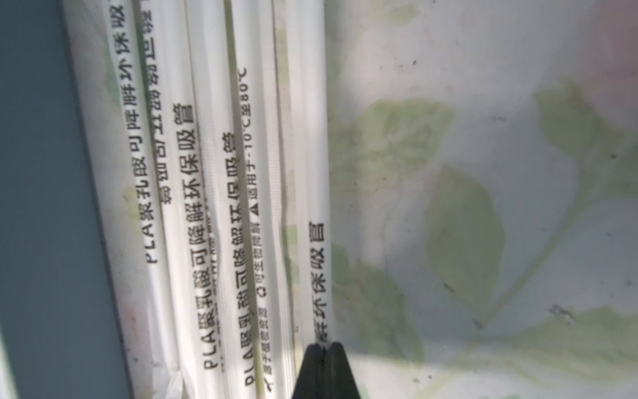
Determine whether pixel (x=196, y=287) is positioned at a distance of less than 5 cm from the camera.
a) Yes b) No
b
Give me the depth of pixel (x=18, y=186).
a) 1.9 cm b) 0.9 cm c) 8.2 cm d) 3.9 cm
c
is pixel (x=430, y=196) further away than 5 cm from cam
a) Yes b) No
a
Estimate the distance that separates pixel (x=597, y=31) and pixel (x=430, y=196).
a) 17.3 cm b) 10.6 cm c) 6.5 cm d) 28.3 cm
c
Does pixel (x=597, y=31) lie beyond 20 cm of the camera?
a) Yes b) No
b
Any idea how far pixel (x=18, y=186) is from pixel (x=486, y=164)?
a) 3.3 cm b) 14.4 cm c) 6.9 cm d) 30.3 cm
b
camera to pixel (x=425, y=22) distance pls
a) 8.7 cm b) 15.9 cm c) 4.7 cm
a
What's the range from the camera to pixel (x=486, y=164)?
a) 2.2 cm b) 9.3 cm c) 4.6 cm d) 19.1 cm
b
